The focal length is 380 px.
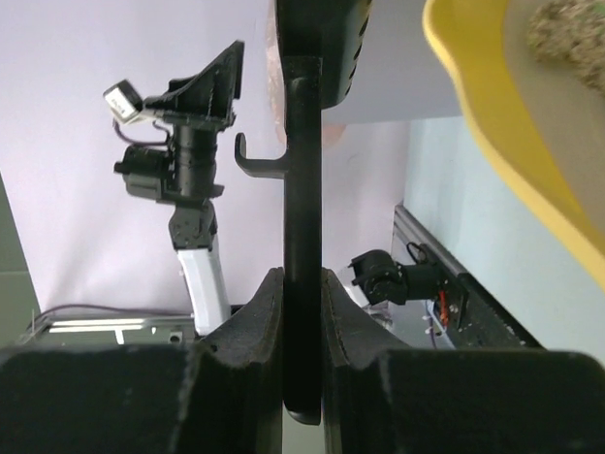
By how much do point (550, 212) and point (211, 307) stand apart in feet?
1.77

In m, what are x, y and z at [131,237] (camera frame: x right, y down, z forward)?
(-0.430, 0.026, 0.955)

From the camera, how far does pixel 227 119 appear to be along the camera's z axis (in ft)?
1.55

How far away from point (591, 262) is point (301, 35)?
0.599ft

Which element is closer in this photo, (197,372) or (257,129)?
(197,372)

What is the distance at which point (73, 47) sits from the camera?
77.9 cm

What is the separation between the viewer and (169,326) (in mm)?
1032

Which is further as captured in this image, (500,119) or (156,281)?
(156,281)

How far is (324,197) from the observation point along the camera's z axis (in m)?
0.90

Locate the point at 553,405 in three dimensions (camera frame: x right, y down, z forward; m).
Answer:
(0.021, 0.015, 0.031)

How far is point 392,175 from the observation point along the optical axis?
2.919 ft

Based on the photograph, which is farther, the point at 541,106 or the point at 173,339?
the point at 173,339

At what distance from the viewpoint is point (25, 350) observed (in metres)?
0.04

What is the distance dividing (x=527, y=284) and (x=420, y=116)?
223 millimetres

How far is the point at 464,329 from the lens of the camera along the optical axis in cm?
56.5

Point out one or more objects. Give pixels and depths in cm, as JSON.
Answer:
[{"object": "black slotted scoop", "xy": [302, 188], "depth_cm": 12.3}]

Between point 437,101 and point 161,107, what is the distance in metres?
0.33

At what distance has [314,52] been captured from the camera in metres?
0.13
